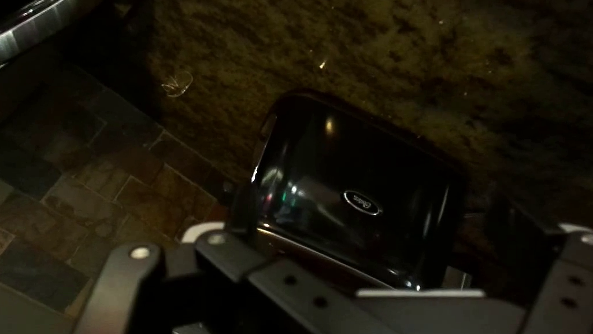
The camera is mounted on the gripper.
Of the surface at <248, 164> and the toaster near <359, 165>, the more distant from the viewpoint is the surface at <248, 164>.
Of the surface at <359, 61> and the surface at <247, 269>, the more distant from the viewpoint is the surface at <359, 61>.
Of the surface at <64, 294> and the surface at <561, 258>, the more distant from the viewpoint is the surface at <64, 294>.
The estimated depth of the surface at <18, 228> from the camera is 505mm.
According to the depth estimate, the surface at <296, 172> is 440mm from the camera.
